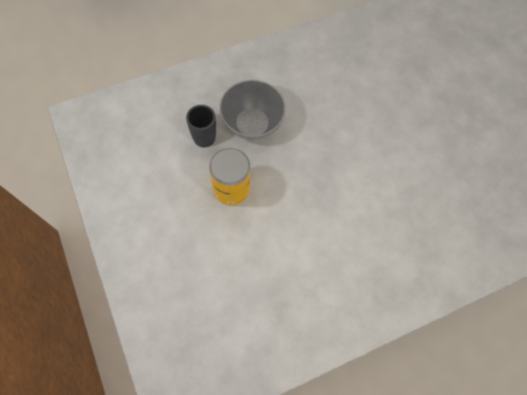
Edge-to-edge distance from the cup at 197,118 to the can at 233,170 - 6.5 cm
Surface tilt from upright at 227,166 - 90 deg
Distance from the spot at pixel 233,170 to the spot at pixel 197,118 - 17.9 cm
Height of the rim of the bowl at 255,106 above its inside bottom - 5.7 cm
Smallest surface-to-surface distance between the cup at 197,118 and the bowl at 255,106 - 1.1 cm
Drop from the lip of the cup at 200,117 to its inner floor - 8.0 cm
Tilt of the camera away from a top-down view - 22 deg
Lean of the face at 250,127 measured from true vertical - 90 deg
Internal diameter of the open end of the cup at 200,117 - 4.8 cm
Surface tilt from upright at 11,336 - 0 deg
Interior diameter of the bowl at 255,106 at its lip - 12.6 cm
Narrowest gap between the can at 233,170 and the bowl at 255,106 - 5.3 cm
